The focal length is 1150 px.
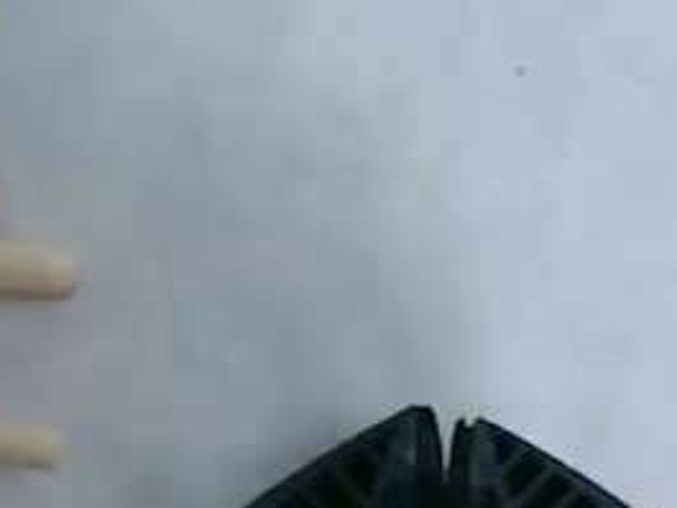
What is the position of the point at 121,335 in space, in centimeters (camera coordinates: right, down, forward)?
(-2.4, 0.9, 13.5)

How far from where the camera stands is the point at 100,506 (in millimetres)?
136

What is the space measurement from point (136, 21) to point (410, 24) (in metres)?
0.030

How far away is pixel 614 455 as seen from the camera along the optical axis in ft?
0.450

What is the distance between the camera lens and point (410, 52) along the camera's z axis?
0.135 meters

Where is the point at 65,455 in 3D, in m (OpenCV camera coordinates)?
(-0.030, 0.023, 0.136)

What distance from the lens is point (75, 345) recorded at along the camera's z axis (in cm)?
13.5

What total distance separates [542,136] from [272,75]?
3.2 centimetres

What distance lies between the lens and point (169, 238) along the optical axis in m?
0.135

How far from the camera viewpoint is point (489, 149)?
13.5 cm

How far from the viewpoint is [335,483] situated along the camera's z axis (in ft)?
0.394

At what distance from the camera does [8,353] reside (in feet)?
0.445

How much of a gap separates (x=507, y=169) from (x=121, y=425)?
0.053m

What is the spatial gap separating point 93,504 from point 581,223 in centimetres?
6.5

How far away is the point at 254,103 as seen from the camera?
13.5cm

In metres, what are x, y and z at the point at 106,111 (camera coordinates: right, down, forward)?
(-0.025, -0.016, 0.135)

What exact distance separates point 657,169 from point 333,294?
4.2cm

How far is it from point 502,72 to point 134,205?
4.4 centimetres
